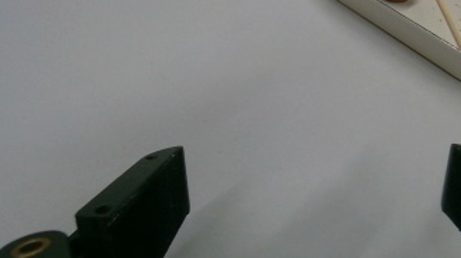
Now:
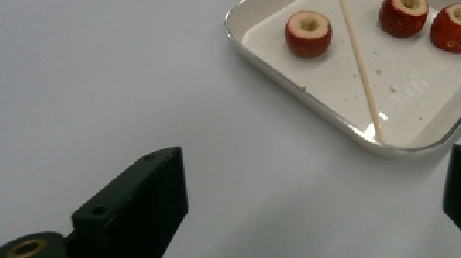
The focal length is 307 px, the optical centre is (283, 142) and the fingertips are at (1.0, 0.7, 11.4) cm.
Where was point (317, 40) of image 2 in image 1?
out of view
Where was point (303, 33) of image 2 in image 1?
out of view
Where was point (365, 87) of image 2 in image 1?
[452, 30]
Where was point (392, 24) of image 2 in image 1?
out of view
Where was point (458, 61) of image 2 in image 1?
out of view
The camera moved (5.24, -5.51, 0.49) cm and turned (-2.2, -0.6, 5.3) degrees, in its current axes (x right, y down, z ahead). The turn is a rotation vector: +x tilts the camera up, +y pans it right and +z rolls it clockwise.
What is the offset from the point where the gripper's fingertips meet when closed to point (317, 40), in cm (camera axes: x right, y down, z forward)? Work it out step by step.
In image 1: out of view, so can't triangulate
Depth by eye: about 18.1 cm
Right of the camera = (x - centre x) * depth / focal length = (317 - 283) * 18.1 / 307 = 2.0 cm
Down from the camera = (y - centre y) * depth / focal length = (40 - 142) * 18.1 / 307 = -6.0 cm
From the fingertips = (right, down, depth) - fingertips = (2.0, -6.0, 18.1) - (1.0, 0.7, 11.4) = (1.0, -6.7, 6.7) cm
If I closed now, would that point be between the fingertips? no
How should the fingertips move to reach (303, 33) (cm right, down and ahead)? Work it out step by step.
In image 1: out of view, so can't triangulate
Depth by eye: about 18.2 cm
Right of the camera = (x - centre x) * depth / focal length = (303 - 283) * 18.2 / 307 = 1.2 cm
Down from the camera = (y - centre y) * depth / focal length = (33 - 142) * 18.2 / 307 = -6.5 cm
From the fingertips = (right, down, depth) - fingertips = (1.2, -6.5, 18.2) - (1.0, 0.7, 11.4) = (0.2, -7.2, 6.8) cm
If I closed now, would that point be between the fingertips? no
